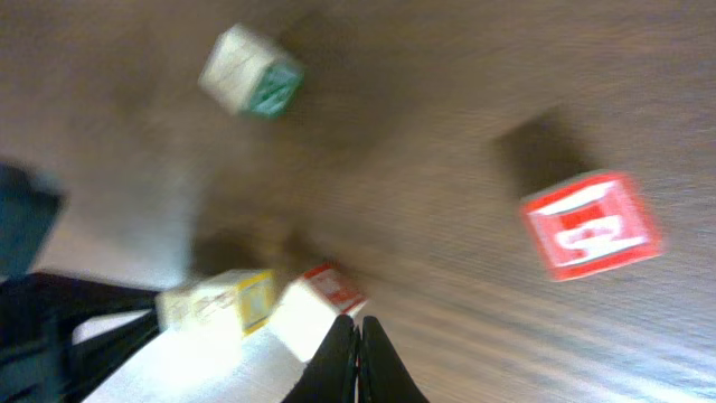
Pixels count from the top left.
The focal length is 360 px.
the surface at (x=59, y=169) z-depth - 30.4 centimeters.
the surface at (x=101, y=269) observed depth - 29.1 centimeters.
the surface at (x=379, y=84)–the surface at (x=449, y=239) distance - 8.2 centimeters.
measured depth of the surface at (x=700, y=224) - 13.2 centimeters.
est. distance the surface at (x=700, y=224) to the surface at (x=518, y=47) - 9.6 centimeters.
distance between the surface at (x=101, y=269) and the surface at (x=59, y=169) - 9.4 centimeters.
